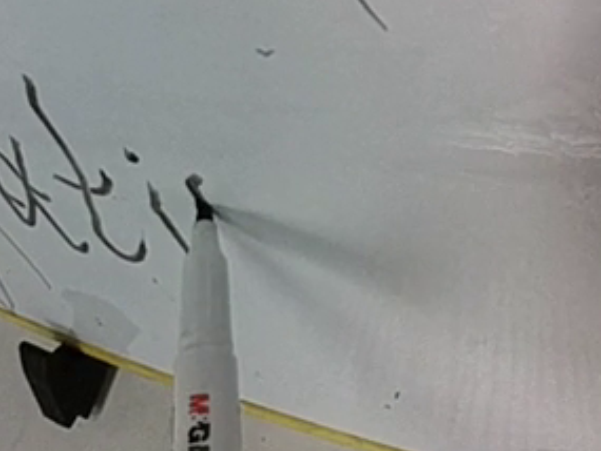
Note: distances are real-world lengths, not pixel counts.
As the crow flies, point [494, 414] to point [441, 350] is 2.3 centimetres.
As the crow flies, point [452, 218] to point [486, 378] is 4.4 centimetres.
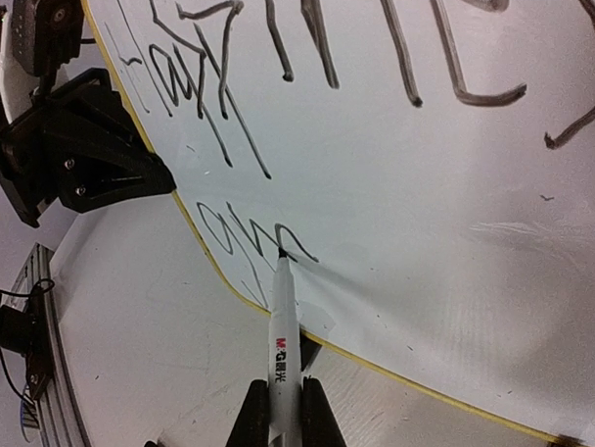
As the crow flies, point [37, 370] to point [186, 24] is 47.3 centimetres.
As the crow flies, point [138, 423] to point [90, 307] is 18.0 centimetres.
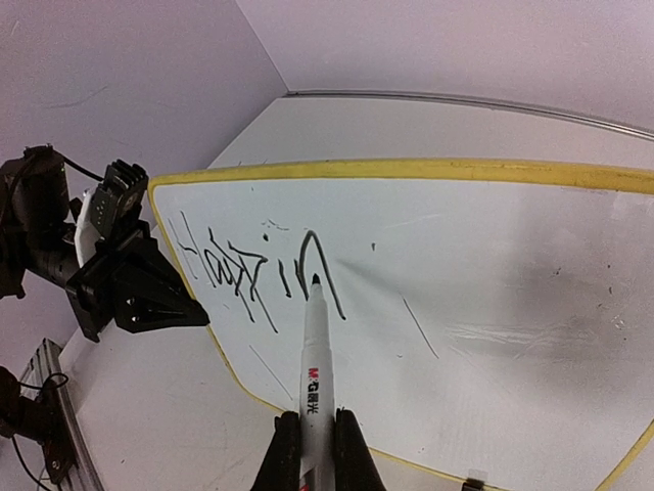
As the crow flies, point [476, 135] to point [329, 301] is 35.1 centimetres.
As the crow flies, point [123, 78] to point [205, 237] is 50.8 centimetres.
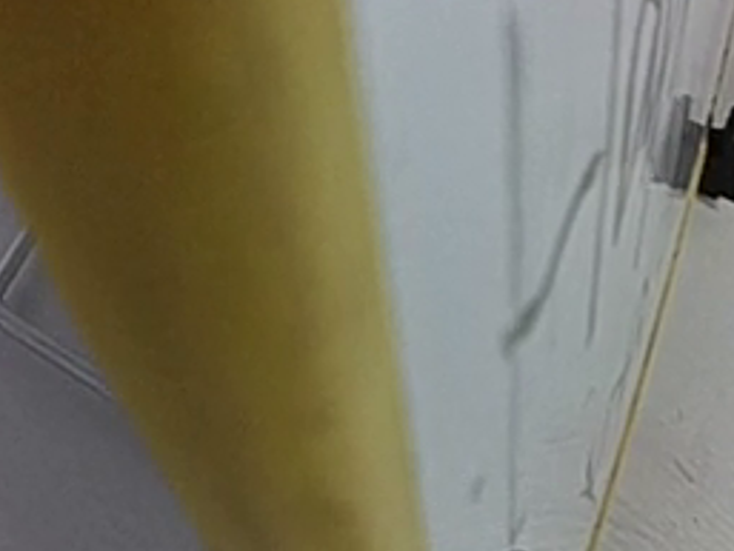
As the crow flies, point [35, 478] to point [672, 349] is 17.2 centimetres.
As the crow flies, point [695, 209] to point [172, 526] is 18.7 centimetres.
